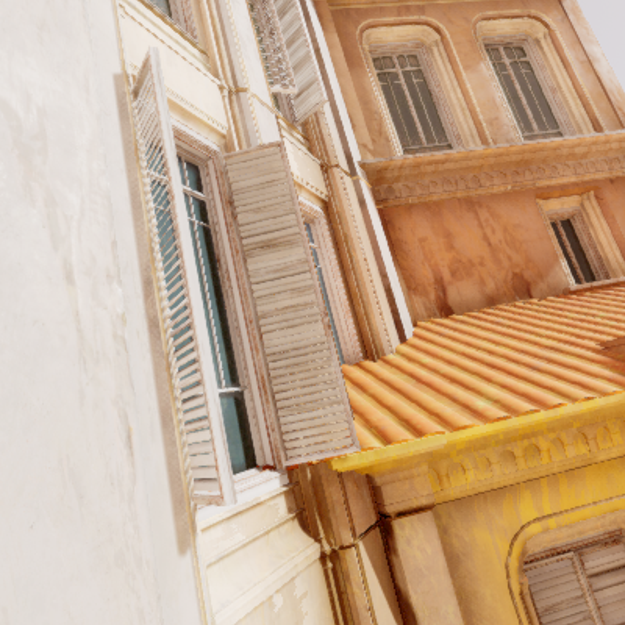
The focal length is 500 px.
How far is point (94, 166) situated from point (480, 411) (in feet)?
11.5

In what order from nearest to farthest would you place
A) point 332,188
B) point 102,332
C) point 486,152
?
point 102,332 < point 332,188 < point 486,152

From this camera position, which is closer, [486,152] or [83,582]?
[83,582]

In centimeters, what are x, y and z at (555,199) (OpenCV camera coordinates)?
(401, -195, 880)

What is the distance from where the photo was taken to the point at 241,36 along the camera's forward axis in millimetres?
4765

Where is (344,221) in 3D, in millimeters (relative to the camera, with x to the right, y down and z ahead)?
(378, -1182, 6334)

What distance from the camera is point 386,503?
167 inches

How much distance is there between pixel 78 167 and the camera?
6.90 feet

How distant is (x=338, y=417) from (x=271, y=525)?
2.86ft

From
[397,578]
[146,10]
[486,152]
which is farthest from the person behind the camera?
[486,152]

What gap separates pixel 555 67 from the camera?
9399mm

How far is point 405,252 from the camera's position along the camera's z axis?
7.67 m

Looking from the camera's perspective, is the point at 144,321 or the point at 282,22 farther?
the point at 282,22

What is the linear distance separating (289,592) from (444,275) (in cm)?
547

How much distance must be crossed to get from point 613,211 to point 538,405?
19.2 ft

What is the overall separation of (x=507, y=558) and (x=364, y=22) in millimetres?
8098

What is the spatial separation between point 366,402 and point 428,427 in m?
0.75

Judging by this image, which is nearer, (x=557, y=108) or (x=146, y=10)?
(x=146, y=10)

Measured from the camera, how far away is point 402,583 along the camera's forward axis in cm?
431

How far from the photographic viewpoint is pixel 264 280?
398cm

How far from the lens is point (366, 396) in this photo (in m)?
4.95

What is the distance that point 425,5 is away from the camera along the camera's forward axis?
890 cm

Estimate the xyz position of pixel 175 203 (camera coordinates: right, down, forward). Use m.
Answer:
(-0.74, -0.59, 2.56)
